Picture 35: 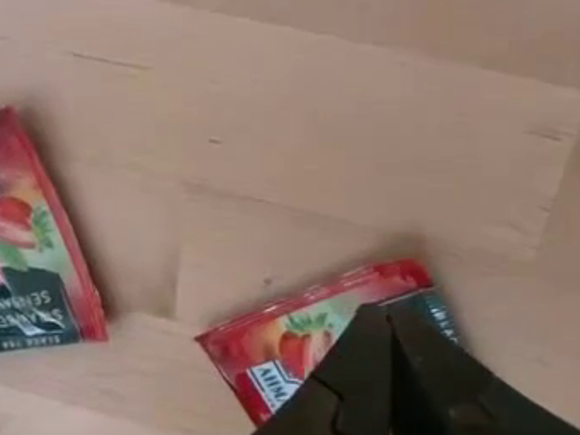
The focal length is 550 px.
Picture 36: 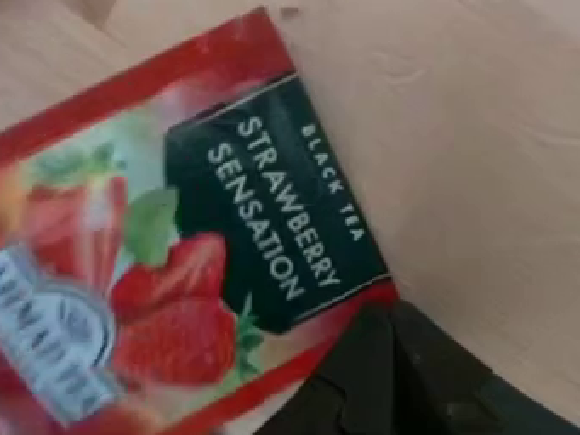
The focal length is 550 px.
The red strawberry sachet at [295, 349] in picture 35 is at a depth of 16.6 centimeters.
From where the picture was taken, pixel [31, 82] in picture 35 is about 16.4 centimeters away.
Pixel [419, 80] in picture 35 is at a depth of 13.5 centimeters.
